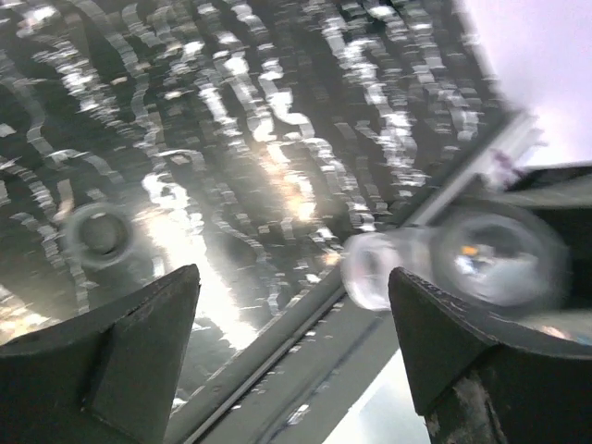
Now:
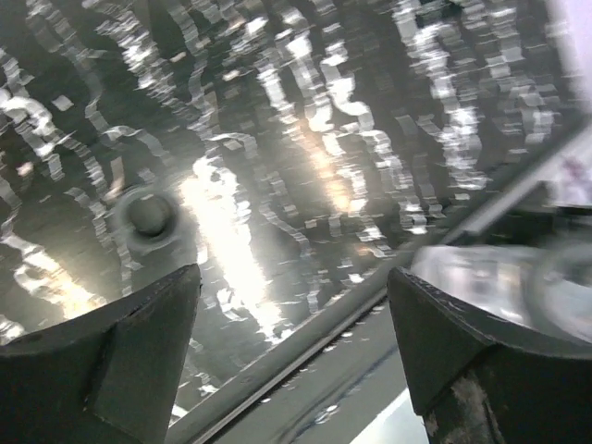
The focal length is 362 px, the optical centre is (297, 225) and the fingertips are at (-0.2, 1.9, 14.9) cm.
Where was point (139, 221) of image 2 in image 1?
[91, 240]
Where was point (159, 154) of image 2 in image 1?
[107, 173]
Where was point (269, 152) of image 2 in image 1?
[217, 164]
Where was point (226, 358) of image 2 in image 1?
[191, 368]
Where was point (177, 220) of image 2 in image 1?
[129, 236]
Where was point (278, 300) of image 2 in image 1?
[239, 305]
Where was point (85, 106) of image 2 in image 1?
[26, 131]
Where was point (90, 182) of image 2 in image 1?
[37, 205]
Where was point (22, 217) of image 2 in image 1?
out of view
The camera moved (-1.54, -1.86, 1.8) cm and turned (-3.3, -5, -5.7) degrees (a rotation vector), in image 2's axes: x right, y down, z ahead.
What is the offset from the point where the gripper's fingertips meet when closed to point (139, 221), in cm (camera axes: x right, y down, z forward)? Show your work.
Match in image 1: (91, 240)
Lens distortion: small
Without the rotation = (91, 240) rotated by (3.3, 5, 5.7) degrees = (131, 201)
Parallax in y = 201 − 221 = -20 px
Pixels from centre = 201 − 225 = -24 px
Depth = (focal length × move down − pixels from centre × move ahead) ÷ parallax = (362 × (-1.86) − (-24) × 1.8) ÷ (-20) = (-673.32 − (-43.2)) ÷ (-20) = -630.12 ÷ (-20) = 31.5 cm
Right of the camera = (x − centre x) × depth ÷ focal length = (139 − 297) × 31.5 ÷ 362 = -13.7 cm
Down from the camera = (y − centre y) × depth ÷ focal length = (221 − 225) × 31.5 ÷ 362 = -0.3 cm
Offset = (right, down, depth) − fingertips = (-13.7, -0.3, 31.5) − (-0.2, 1.9, 14.9) = (-13.5, -2.2, 16.6) cm
If I closed now, would that point be between the fingertips? no
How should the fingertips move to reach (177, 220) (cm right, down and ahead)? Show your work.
Match in image 1: (129, 236)
Lens distortion: small
Without the rotation = (129, 236) rotated by (3.3, 5, 5.7) degrees = (167, 201)
Parallax in y = 201 − 220 = -19 px
Pixels from centre = 201 − 225 = -24 px
Depth = (focal length × move down − pixels from centre × move ahead) ÷ parallax = (362 × (-1.86) − (-24) × 1.8) ÷ (-19) = (-673.32 − (-43.2)) ÷ (-19) = -630.12 ÷ (-19) = 33.2 cm
Right of the camera = (x − centre x) × depth ÷ focal length = (177 − 297) × 33.2 ÷ 362 = -11.0 cm
Down from the camera = (y − centre y) × depth ÷ focal length = (220 − 225) × 33.2 ÷ 362 = -0.5 cm
Offset = (right, down, depth) − fingertips = (-11.0, -0.5, 33.2) − (-0.2, 1.9, 14.9) = (-10.8, -2.4, 18.3) cm
If I closed now, would that point be between the fingertips? no
